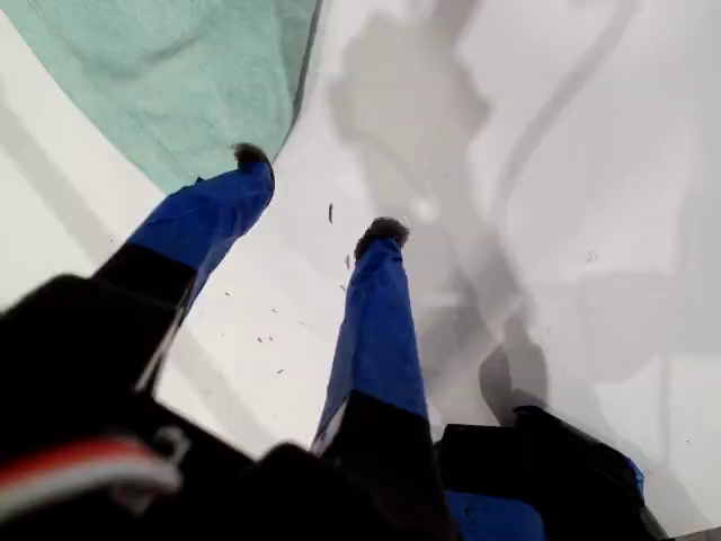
Work out whether the spot at (446, 358) or the spot at (495, 204) is the more distant one.
Answer: the spot at (446, 358)
What's the length of the vector from the spot at (706, 236) to the spot at (535, 80) in cm?
Answer: 9.2 centimeters
Seen from the camera, which is farther off, the spot at (270, 276) or the spot at (344, 40)?
Answer: the spot at (270, 276)
Give me the range from the camera to the spot at (706, 236). [cm]
Answer: 22.2 centimeters
